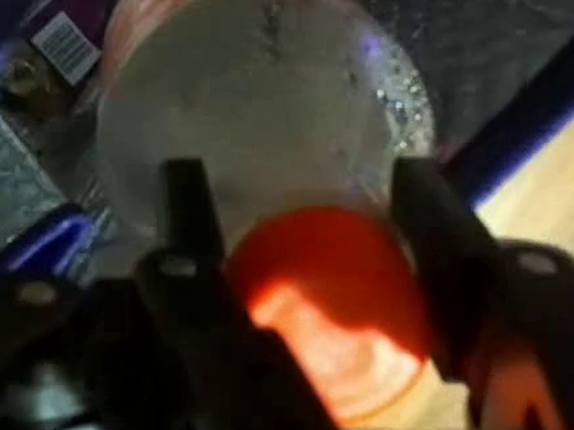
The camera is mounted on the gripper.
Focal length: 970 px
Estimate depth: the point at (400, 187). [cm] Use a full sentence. Measured from the camera, the point at (400, 187) is 17.1 centimeters away.
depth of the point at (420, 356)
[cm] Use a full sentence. Measured from the camera, the point at (420, 356) is 14.8 centimeters away.
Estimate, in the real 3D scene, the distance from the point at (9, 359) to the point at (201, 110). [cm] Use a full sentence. The segment joining the point at (9, 359) and the point at (201, 110) has a length of 8.3 centimeters.
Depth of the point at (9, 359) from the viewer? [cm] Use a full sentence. Along the camera's viewing axis, the point at (9, 359) is 10.6 centimeters out.
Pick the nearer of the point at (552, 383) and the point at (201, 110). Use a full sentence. Looking at the point at (552, 383) and the point at (201, 110), what sits nearer the lens is the point at (552, 383).
